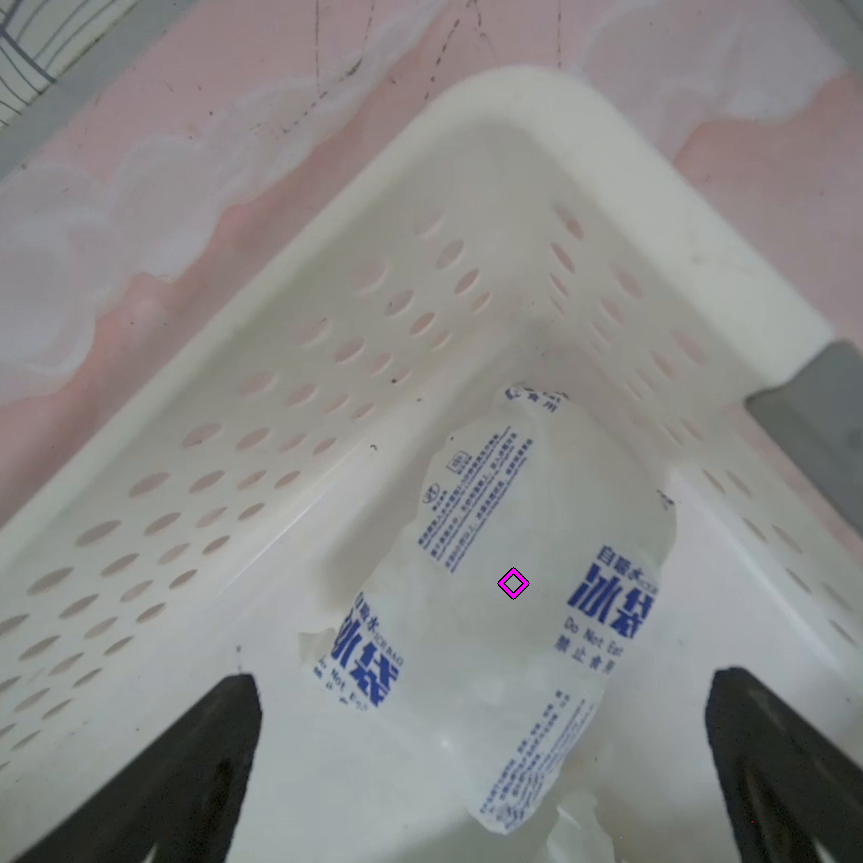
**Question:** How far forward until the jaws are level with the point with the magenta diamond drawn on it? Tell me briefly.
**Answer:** Around 2.5 cm forward.

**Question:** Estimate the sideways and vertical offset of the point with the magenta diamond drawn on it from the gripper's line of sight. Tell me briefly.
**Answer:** Just 0.7 cm right and 0.3 cm up.

